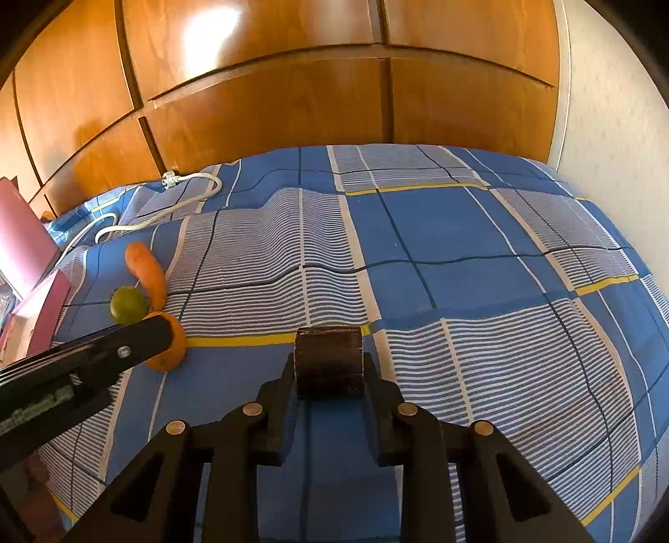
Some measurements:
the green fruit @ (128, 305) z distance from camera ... 5.9 inches
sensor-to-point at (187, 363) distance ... 5.4 inches
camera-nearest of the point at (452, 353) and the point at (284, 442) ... the point at (284, 442)
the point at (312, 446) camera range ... 3.9 inches
